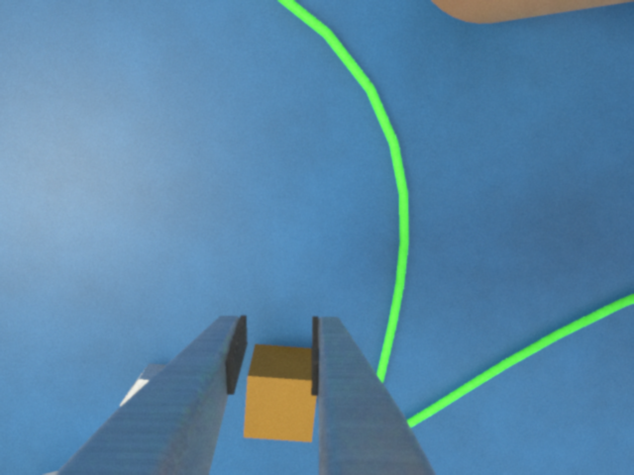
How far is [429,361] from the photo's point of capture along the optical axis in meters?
0.216

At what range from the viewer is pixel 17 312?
20.7 cm

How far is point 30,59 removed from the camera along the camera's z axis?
0.183m

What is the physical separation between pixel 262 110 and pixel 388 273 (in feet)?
0.276

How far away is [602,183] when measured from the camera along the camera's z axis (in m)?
0.198

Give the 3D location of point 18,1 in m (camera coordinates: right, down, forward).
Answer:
(-0.109, -0.086, 0.178)

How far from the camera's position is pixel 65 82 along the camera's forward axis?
7.28 inches

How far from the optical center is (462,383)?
0.719ft

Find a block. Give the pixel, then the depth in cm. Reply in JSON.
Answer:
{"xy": [279, 394], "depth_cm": 18.8}

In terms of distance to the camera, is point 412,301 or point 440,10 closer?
point 440,10

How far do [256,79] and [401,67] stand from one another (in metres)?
0.056

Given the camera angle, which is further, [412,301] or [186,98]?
[412,301]

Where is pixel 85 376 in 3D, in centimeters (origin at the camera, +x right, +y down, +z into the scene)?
(-10.2, 6.1, 21.5)

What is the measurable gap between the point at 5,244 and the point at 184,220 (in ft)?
0.243

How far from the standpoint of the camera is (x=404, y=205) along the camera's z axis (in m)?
0.195

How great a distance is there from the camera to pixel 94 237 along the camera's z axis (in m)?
0.200

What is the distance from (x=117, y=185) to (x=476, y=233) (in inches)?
5.79
